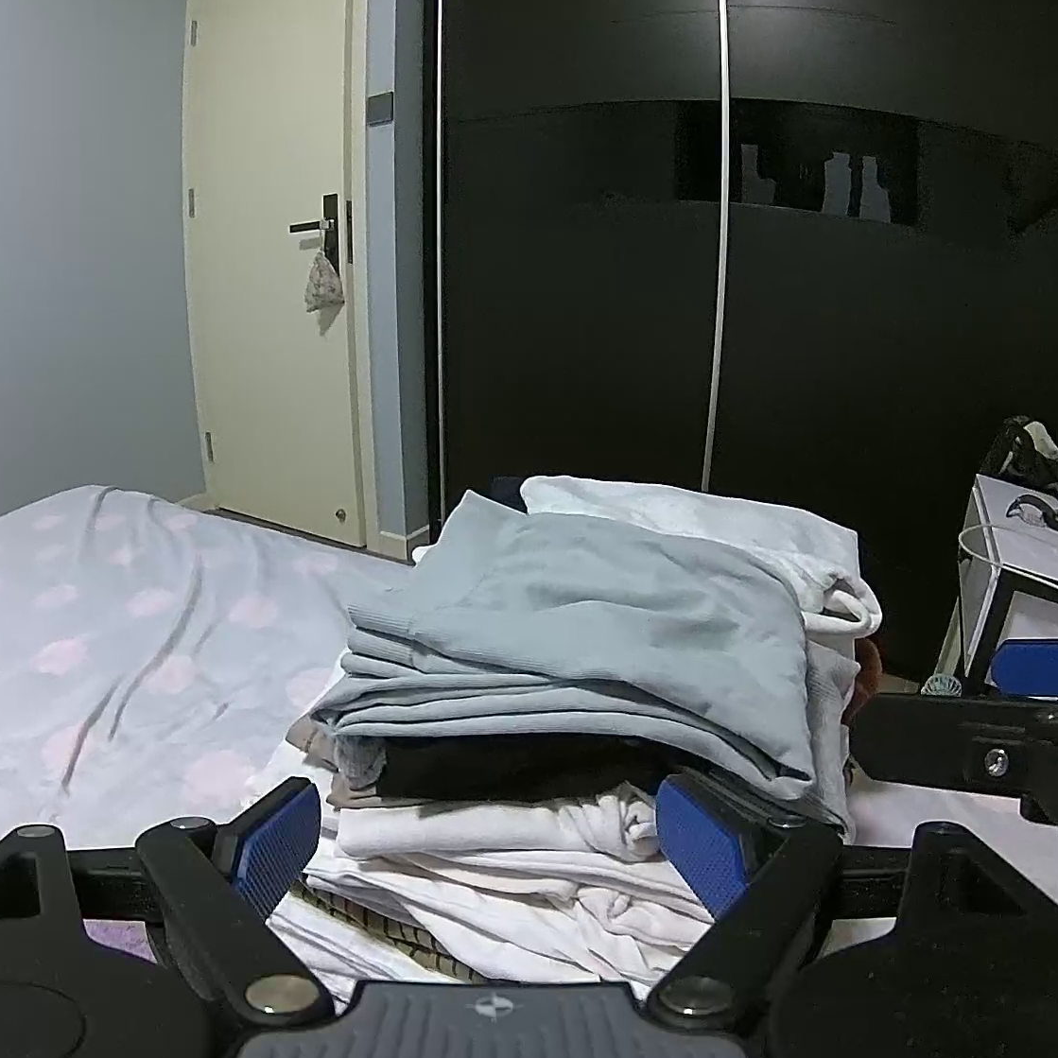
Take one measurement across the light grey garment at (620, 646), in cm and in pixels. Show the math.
True size ≈ 22.0 cm
Opposite edges: (352, 635), (806, 654)
Size in pixels = √((806 - 352)² + (654 - 635)²) = 454 px
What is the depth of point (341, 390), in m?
2.001
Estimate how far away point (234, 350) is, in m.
2.175
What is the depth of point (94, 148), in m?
1.654
